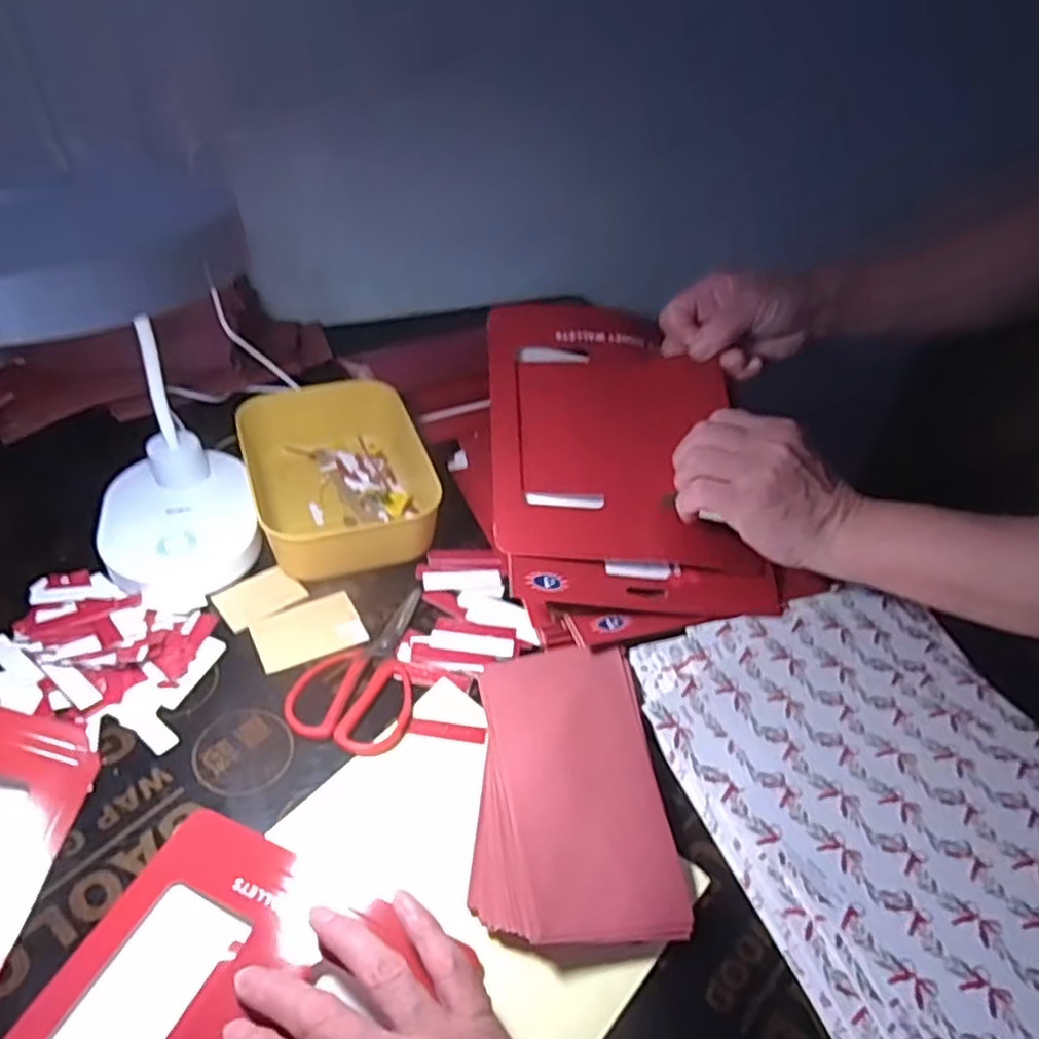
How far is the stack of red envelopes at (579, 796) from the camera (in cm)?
44.7
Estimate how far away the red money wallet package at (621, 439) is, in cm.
54.7
